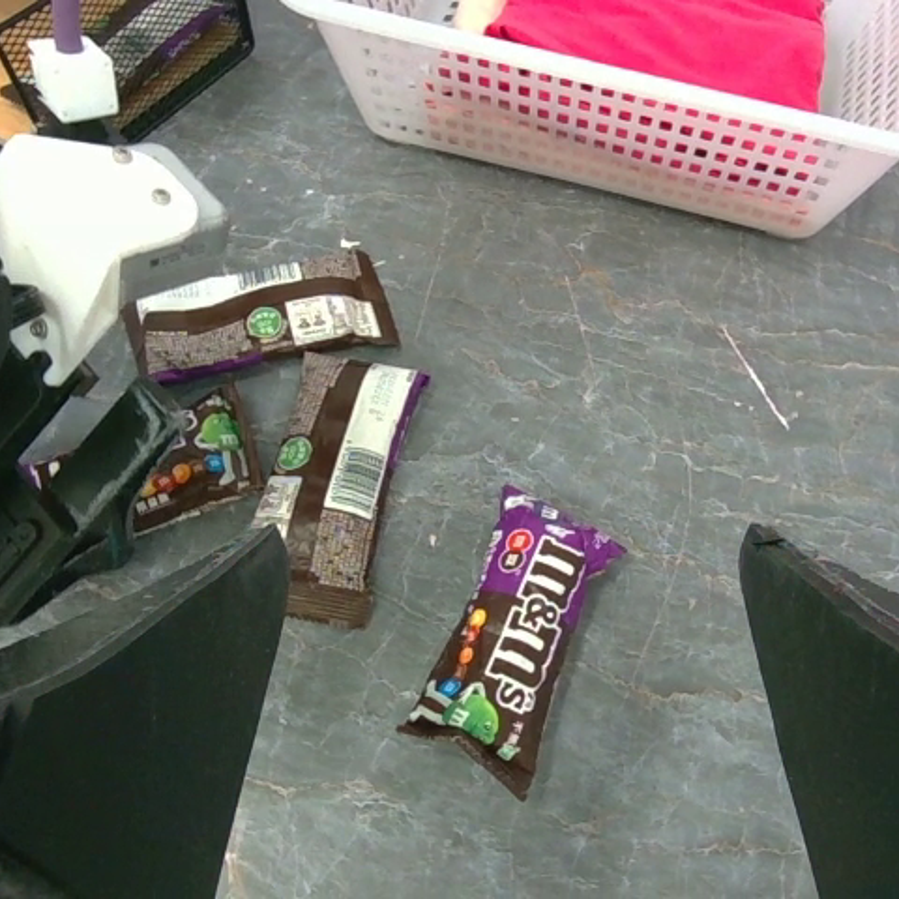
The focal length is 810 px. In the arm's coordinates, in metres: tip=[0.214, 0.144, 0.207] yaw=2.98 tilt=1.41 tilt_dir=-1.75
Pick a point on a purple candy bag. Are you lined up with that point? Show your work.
Purple candy bag: pixel (482, 707)
Going straight down, the gripper lands at: (483, 730)
Gap right in the picture ≈ 0.000 m
Gap up in the picture ≈ 0.008 m
Picture right, in the arm's axes = (cos(yaw), sin(yaw)) = (cos(2.98), sin(2.98)) = (-0.987, 0.161)
Picture up, in the arm's axes = (-sin(yaw), cos(yaw)) = (-0.161, -0.987)
Move = gap right × picture right + gap up × picture up = 0.000 × (-0.987, 0.161) + 0.008 × (-0.161, -0.987) = (-0.001, -0.008) m
New position = tip + move = (0.214, 0.144) + (-0.001, -0.008) = (0.213, 0.136) m
Distance to move = √((-0.001)² + (-0.008)²) = 0.008 m
Lined up (within 0.02 m)? 0.008 < 0.02, so yes
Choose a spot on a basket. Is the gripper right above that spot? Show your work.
Basket: pixel (753, 163)
Going straight down, the gripper lands at: (483, 730)
Gap right in the picture ≈ 0.128 m
Gap up in the picture ≈ 0.267 m
Picture right, in the arm's axes = (cos(yaw), sin(yaw)) = (cos(2.98), sin(2.98)) = (-0.987, 0.161)
Picture up, in the arm's axes = (-sin(yaw), cos(yaw)) = (-0.161, -0.987)
Move = gap right × picture right + gap up × picture up = 0.128 × (-0.987, 0.161) + 0.267 × (-0.161, -0.987) = (-0.169, -0.243) m
New position = tip + move = (0.214, 0.144) + (-0.169, -0.243) = (0.045, -0.099) m
Distance to move = √((-0.169)² + (-0.243)²) = 0.296 m
Lined up (within 0.02 m)? 0.296 ≥ 0.02, so no
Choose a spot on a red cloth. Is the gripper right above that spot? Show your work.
Red cloth: pixel (731, 45)
Going straight down, the gripper lands at: (483, 730)
Gap right in the picture ≈ 0.135 m
Gap up in the picture ≈ 0.380 m
Picture right, in the arm's axes = (cos(yaw), sin(yaw)) = (cos(2.98), sin(2.98)) = (-0.987, 0.161)
Picture up, in the arm's axes = (-sin(yaw), cos(yaw)) = (-0.161, -0.987)
Move = gap right × picture right + gap up × picture up = 0.135 × (-0.987, 0.161) + 0.380 × (-0.161, -0.987) = (-0.194, -0.353) m
New position = tip + move = (0.214, 0.144) + (-0.194, -0.353) = (0.020, -0.209) m
Distance to move = √((-0.194)² + (-0.353)²) = 0.403 m
Lined up (within 0.02 m)? 0.403 ≥ 0.02, so no
